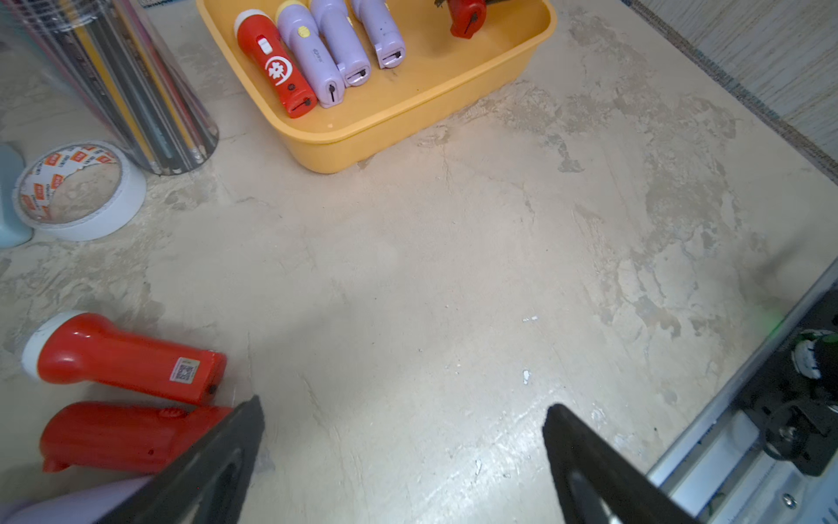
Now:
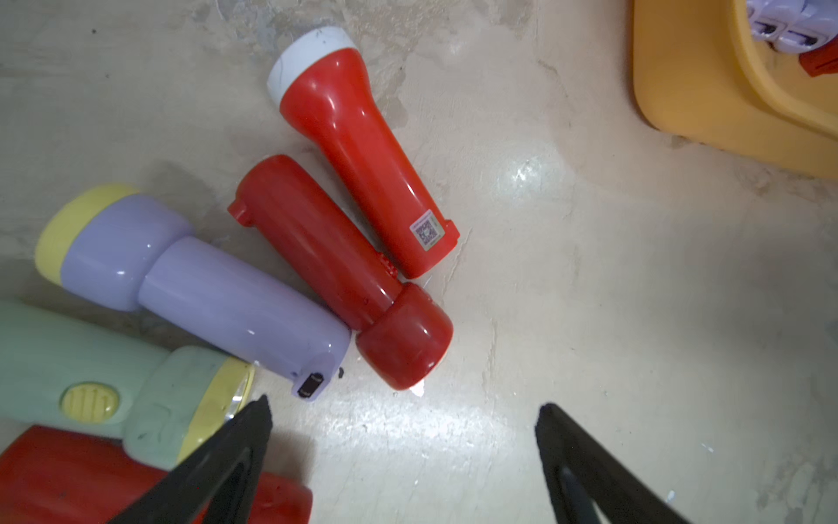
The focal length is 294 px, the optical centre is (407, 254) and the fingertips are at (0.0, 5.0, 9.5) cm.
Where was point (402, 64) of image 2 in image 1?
[144, 280]
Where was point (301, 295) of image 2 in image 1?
[112, 484]
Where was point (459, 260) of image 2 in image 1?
[250, 357]
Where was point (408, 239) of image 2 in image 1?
[173, 386]
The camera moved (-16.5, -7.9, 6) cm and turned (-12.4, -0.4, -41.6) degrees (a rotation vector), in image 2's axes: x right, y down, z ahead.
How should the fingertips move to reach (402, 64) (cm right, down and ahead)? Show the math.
Match in image 1: (144, 280)
Lens distortion: small
Corrected for the turn = (144, 280) rotated by (12.4, 0.4, 41.6) degrees = (203, 28)
Disparity in x = 203 - 402 = -199 px
Pixels from centre = 203 - 407 = -204 px
Depth = (focal length · move right - pixels from centre · move ahead) / disparity = (294 · (-16.5) - (-204) · 6) / (-199) = (-4851 - (-1224)) / (-199) = -3627 / (-199) = 18.2 cm
Right of the camera ≈ -0.3 cm
Down from the camera ≈ -11.0 cm
Offset = (right, down, depth) - fingertips = (-0.3, -11.0, 18.2) - (0.0, 5.0, 9.5) = (-0.3, -16.0, 8.7) cm
Between the fingers? no
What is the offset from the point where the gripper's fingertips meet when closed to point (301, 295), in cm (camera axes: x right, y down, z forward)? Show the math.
Match in image 1: (112, 484)
Lens distortion: small
Corrected for the turn = (112, 484) rotated by (12.4, 0.4, 41.6) degrees = (80, 175)
Disparity in x = 80 - 301 = -221 px
Pixels from centre = 80 - 407 = -327 px
Depth = (focal length · move right - pixels from centre · move ahead) / disparity = (294 · (-16.5) - (-327) · 6) / (-221) = (-4851 - (-1962)) / (-221) = -2889 / (-221) = 13.1 cm
Right of the camera = (x - centre x) · depth / focal length = (301 - 407) · 13.1 / 294 = -4.7 cm
Down from the camera = (y - centre y) · depth / focal length = (295 - 254) · 13.1 / 294 = 1.8 cm
Offset = (right, down, depth) - fingertips = (-4.7, 1.8, 13.1) - (0.0, 5.0, 9.5) = (-4.7, -3.2, 3.6) cm
Between the fingers? no
